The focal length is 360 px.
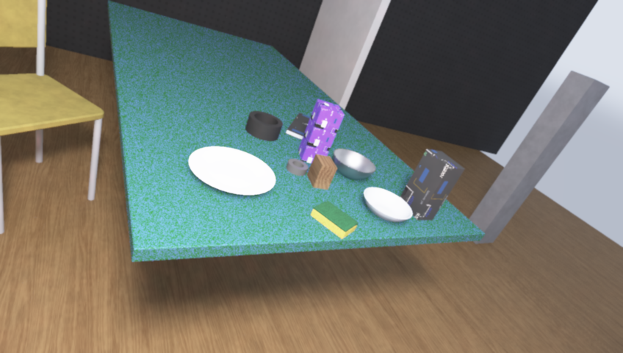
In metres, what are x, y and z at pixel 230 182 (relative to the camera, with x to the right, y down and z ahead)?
(-0.184, 0.014, 0.826)

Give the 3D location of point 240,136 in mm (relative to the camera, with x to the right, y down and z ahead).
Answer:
(-206, -117, 1062)

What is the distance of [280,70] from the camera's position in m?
1.924

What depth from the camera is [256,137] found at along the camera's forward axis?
1091 millimetres

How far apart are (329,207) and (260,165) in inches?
8.40

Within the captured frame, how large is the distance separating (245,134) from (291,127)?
0.655 ft

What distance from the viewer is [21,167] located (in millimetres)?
1764

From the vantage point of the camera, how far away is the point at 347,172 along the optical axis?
3.393 ft

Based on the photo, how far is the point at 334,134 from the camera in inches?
40.88

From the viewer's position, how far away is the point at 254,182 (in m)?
0.863

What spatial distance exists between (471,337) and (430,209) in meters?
1.230

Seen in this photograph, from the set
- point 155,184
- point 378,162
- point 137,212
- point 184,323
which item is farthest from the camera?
point 184,323

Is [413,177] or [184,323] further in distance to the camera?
[184,323]

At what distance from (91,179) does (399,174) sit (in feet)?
4.549

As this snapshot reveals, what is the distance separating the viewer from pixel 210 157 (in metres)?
0.882

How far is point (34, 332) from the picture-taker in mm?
1160

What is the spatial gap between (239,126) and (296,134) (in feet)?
0.629

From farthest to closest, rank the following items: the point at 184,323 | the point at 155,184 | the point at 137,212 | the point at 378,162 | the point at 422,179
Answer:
the point at 184,323 > the point at 378,162 > the point at 422,179 > the point at 155,184 > the point at 137,212

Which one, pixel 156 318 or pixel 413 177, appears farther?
pixel 156 318

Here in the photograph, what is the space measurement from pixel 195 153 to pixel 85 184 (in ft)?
4.222

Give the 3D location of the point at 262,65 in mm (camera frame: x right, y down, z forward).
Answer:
(-251, -567, 1871)

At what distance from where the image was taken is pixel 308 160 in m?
1.069

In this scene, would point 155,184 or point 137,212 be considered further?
point 155,184
